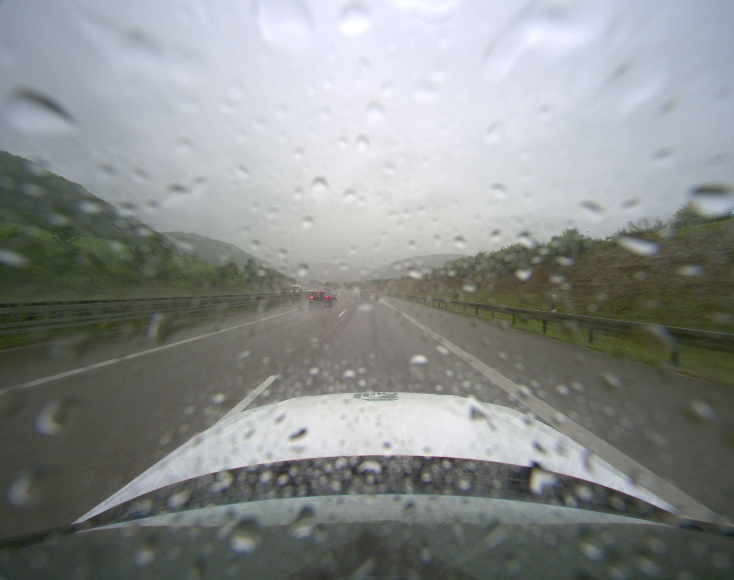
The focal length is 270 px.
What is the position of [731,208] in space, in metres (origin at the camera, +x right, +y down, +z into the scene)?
(22.16, -4.85, 16.94)

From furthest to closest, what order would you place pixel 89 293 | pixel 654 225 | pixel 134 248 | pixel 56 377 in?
pixel 134 248 → pixel 89 293 → pixel 654 225 → pixel 56 377

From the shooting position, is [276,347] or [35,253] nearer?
[276,347]

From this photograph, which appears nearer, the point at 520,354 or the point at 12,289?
the point at 520,354

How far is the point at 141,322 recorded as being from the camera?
1210cm

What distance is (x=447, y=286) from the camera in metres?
41.0

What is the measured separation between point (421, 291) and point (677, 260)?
40109 millimetres

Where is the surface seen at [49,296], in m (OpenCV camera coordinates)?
(-32.86, 0.77, 27.99)

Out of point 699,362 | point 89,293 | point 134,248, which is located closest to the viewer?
point 699,362

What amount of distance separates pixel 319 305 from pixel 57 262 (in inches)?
1363

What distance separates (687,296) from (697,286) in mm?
809

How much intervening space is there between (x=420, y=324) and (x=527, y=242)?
19.5 metres

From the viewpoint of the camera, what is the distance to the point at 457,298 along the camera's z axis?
30429 mm

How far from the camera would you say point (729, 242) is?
433 inches

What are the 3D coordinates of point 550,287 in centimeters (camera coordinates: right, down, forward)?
(1133, -4, 1750)

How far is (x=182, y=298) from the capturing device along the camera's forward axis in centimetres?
1713

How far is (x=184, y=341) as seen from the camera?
8737 mm

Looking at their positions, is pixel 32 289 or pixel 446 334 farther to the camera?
pixel 32 289

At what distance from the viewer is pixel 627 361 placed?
221 inches

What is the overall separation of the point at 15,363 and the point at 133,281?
41456 millimetres

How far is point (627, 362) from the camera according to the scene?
5.42 meters

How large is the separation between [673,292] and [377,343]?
11.3 m

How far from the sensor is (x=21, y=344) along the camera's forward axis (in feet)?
25.6
